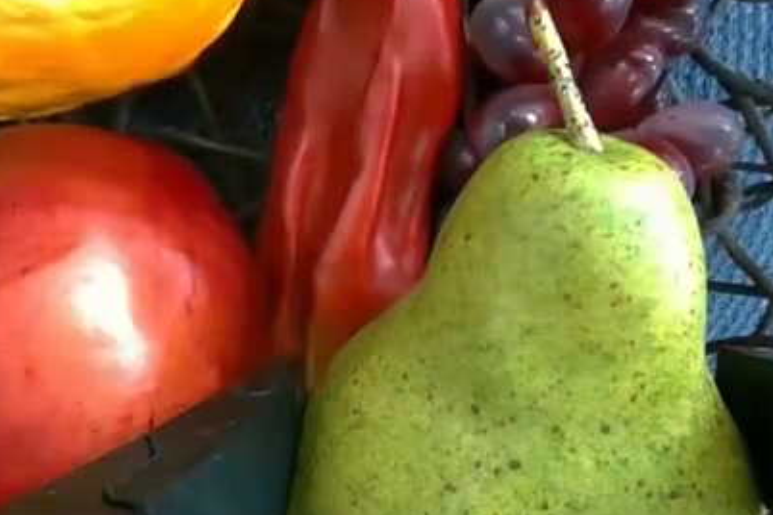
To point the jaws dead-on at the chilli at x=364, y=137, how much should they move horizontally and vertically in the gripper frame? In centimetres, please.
2.7 cm to the left, then 3.8 cm up
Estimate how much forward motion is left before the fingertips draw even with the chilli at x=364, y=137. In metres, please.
0.023 m
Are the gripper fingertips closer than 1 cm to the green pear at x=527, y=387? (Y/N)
N
